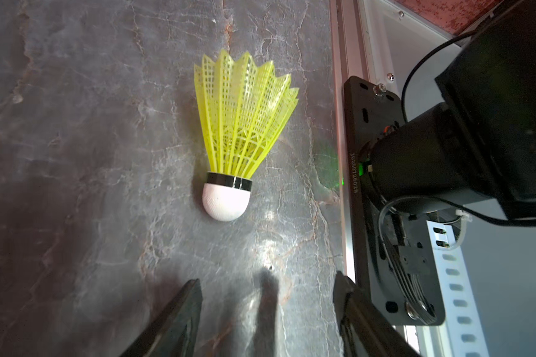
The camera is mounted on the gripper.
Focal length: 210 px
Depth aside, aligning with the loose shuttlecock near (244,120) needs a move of 1 cm to the left and 6 cm up.
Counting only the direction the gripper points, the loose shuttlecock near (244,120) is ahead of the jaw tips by 5 cm.
